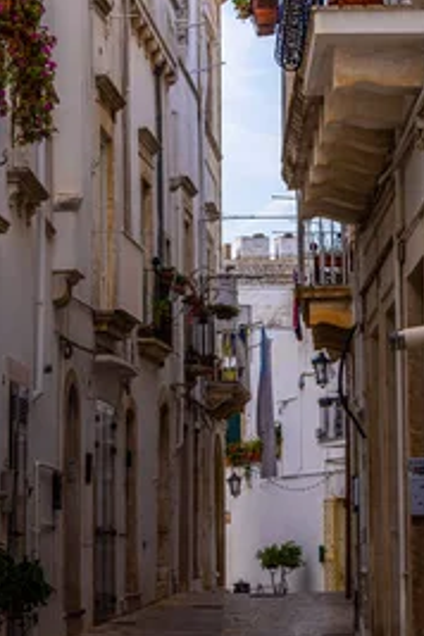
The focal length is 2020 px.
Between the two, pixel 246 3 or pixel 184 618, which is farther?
pixel 184 618

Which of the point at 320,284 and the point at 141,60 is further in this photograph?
the point at 141,60

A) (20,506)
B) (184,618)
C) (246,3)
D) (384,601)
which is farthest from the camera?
(184,618)

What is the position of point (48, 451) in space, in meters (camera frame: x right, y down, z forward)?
(-1.61, 1.31, 19.88)

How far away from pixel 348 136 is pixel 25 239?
718 cm

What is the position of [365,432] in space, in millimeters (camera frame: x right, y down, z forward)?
(1095, 815, 14419)

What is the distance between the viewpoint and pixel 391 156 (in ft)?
39.0

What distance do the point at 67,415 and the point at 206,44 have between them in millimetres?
16883

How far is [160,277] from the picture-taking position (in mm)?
28156

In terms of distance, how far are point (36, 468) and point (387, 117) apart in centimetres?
861

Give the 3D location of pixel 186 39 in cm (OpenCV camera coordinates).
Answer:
(-43, -477, 3485)

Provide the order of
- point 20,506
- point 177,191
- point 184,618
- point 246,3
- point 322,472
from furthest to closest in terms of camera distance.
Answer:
point 322,472, point 177,191, point 184,618, point 246,3, point 20,506

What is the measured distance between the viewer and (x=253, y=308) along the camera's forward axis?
55504mm

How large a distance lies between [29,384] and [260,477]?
33.6 metres

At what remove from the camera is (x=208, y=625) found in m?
23.8

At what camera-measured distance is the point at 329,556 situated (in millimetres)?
49119

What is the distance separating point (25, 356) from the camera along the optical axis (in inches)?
725

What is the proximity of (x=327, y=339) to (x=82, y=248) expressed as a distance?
9.44 feet

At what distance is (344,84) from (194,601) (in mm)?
20289

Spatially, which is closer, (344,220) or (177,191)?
(344,220)

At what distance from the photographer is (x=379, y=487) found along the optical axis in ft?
43.7

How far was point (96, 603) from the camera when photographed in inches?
920

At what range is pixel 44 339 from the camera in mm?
19172
